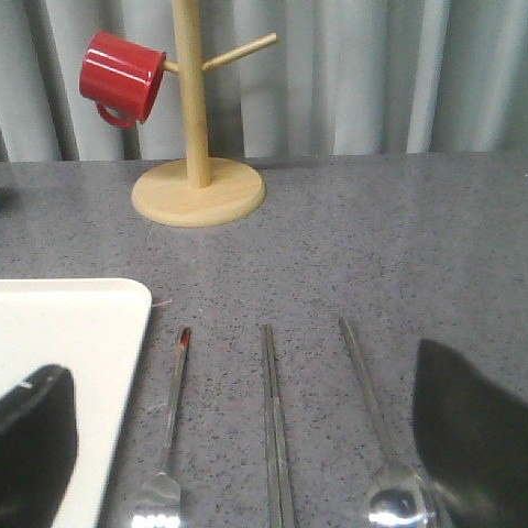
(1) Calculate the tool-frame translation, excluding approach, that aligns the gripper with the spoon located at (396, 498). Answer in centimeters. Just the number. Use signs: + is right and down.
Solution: [+8.3, +16.2]
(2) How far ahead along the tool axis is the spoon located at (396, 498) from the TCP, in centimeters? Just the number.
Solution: 13.7
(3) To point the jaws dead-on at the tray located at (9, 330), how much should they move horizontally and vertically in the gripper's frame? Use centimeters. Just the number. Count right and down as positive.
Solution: [-18.3, +13.6]
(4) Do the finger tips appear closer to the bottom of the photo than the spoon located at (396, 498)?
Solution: no
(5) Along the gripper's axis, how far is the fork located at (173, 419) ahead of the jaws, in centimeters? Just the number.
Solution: 19.0
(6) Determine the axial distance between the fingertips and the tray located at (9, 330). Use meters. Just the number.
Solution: 0.276
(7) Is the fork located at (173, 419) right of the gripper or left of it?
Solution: left
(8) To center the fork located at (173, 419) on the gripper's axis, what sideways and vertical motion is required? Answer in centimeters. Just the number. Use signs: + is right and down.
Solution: [-4.6, +15.3]
